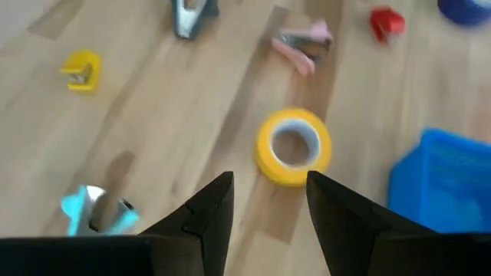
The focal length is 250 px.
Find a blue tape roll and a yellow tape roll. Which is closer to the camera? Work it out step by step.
Blue tape roll: at (468, 11), depth ≈ 27.3 cm
Yellow tape roll: at (294, 119), depth ≈ 20.6 cm
Compare the depths: 20.6 < 27.3
Answer: yellow tape roll
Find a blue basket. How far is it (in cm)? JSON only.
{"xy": [440, 176], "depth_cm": 21.7}
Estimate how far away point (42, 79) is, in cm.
22.5
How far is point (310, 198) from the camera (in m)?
0.10
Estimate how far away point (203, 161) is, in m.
0.21
